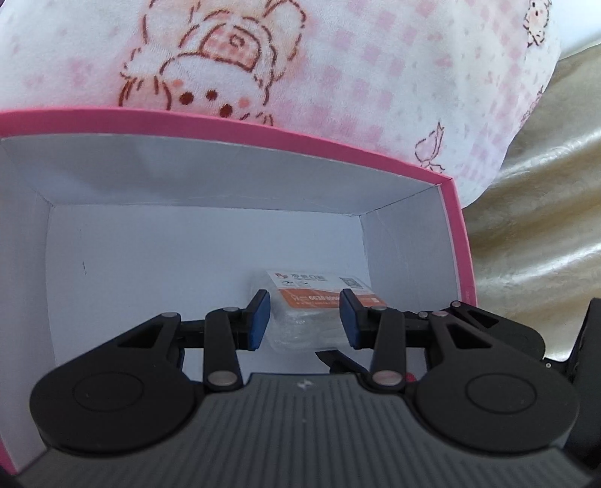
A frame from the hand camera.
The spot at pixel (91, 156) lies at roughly 0.096 meters from the camera.
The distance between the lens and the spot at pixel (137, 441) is 0.036 meters.
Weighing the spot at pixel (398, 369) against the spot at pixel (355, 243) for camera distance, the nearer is the spot at pixel (398, 369).
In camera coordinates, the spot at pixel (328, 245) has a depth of 0.251 meters.
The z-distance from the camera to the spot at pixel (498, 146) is 0.299 meters.
